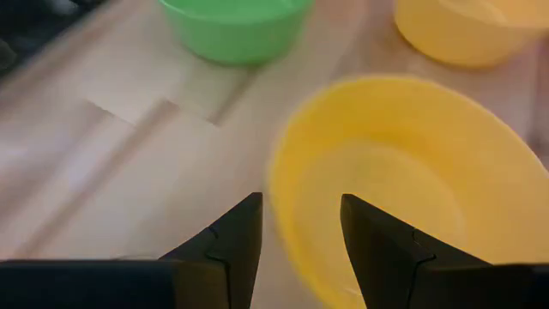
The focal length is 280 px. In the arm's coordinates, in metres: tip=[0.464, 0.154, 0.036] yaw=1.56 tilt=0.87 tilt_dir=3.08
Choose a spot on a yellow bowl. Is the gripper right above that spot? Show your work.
Yellow bowl: at (393, 142)
Where the gripper would land: (292, 229)
Offset right in the picture ≈ 0.059 m
Offset up in the picture ≈ 0.050 m
Picture right, in the arm's axes = (cos(yaw), sin(yaw)) = (cos(1.56), sin(1.56)) = (0.011, 1.000)
Picture up, in the arm's axes = (-sin(yaw), cos(yaw)) = (-1.000, 0.011)
Move = offset right * picture right + offset up * picture up = 0.059 * (0.011, 1.000) + 0.050 * (-1.000, 0.011) = (-0.049, 0.060) m
Target = tip + move = (0.464, 0.154) + (-0.049, 0.060) = (0.415, 0.214) m
Distance to move = sqrt((-0.049)^2 + 0.060^2) = 0.077 m
Lined up (within 0.02 m)? 0.077 >= 0.02, so no
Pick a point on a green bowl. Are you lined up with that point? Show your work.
Green bowl: at (237, 31)
Where the gripper would land: (292, 229)
Offset right in the picture ≈ -0.034 m
Offset up in the picture ≈ 0.106 m
Picture right, in the arm's axes = (cos(yaw), sin(yaw)) = (cos(1.56), sin(1.56)) = (0.011, 1.000)
Picture up, in the arm's axes = (-sin(yaw), cos(yaw)) = (-1.000, 0.011)
Move = offset right * picture right + offset up * picture up = -0.034 * (0.011, 1.000) + 0.106 * (-1.000, 0.011) = (-0.106, -0.033) m
Target = tip + move = (0.464, 0.154) + (-0.106, -0.033) = (0.358, 0.121) m
Distance to move = sqrt((-0.106)^2 + (-0.033)^2) = 0.111 m
Lined up (within 0.02 m)? 0.111 >= 0.02, so no
